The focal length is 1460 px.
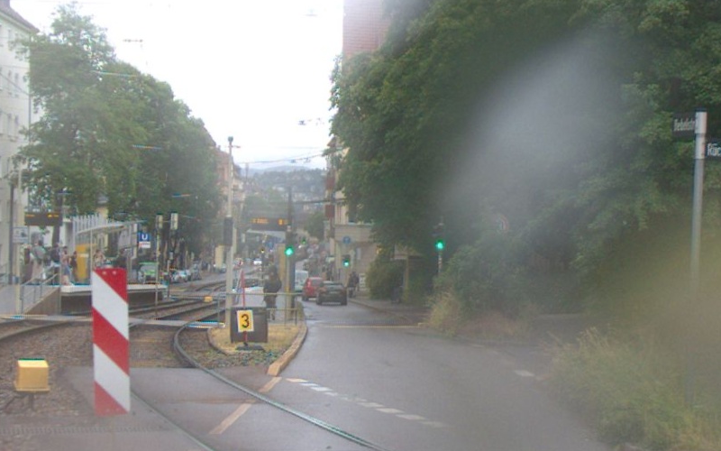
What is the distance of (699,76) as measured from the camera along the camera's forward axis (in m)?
29.4

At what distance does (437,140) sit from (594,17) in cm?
2165

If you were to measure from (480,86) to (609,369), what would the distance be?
3535cm

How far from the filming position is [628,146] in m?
31.3

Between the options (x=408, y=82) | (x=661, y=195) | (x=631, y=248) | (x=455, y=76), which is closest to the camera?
(x=661, y=195)

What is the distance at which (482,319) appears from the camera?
3486 centimetres

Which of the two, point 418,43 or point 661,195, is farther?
point 418,43

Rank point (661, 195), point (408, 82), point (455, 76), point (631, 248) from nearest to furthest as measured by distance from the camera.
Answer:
point (661, 195) < point (631, 248) < point (455, 76) < point (408, 82)

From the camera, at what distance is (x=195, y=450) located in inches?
431

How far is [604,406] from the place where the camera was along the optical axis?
14728 mm

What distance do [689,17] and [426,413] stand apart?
18269 millimetres

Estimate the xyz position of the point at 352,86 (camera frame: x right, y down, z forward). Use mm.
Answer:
(-278, -5066, 55732)

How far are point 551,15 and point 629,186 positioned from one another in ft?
17.9

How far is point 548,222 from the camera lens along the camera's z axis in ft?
115

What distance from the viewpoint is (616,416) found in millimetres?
13188

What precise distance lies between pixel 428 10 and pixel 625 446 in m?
40.5

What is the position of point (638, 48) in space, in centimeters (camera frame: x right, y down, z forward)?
(590, -358, 3076)

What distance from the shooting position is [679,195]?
29.4 metres

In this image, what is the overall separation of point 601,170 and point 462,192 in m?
26.8

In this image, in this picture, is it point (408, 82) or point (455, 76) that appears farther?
point (408, 82)

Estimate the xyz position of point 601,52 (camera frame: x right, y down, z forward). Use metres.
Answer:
(5.09, -3.46, 30.64)

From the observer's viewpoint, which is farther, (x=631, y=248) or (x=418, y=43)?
(x=418, y=43)

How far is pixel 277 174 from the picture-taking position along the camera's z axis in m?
10.5
